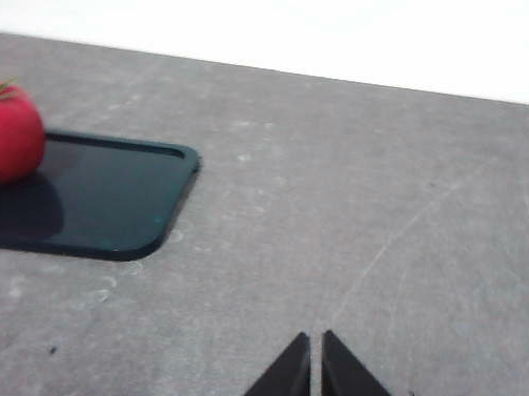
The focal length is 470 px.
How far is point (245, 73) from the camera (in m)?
0.67
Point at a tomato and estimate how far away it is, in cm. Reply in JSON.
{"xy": [6, 140], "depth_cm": 33.4}
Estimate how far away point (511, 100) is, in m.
0.71
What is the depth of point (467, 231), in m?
0.41
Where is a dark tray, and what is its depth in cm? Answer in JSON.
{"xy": [102, 195], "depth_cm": 37.2}
